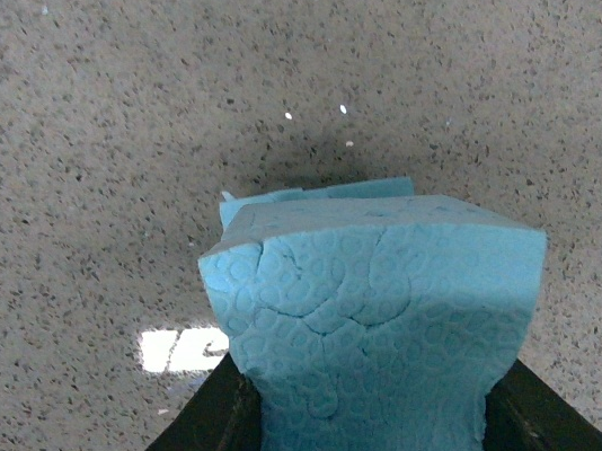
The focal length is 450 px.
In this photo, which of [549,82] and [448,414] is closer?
[448,414]

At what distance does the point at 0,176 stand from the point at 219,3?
0.385ft

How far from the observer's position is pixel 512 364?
76mm

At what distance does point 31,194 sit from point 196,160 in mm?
70

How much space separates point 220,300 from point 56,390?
6.35 inches

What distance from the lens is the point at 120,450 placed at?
7.63 inches

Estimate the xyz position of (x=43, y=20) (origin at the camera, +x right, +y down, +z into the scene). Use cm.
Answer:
(-10.7, -8.5, 19.3)

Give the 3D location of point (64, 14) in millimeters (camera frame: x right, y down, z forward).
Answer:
(-98, -88, 194)

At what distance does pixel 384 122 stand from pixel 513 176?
0.066 meters

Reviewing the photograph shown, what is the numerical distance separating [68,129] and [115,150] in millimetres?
21

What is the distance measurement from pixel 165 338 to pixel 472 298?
156 mm

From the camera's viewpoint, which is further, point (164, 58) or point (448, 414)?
point (164, 58)

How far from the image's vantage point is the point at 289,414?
0.075 m

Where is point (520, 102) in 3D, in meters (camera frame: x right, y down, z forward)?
(0.103, -0.058, 0.208)

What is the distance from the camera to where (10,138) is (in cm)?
19.2

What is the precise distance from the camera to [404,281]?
0.071 meters

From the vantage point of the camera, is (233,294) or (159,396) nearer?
(233,294)

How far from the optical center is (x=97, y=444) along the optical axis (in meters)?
0.193

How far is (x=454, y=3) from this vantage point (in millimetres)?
206

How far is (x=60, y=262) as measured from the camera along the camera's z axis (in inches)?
7.60

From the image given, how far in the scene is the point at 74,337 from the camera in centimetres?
19.3
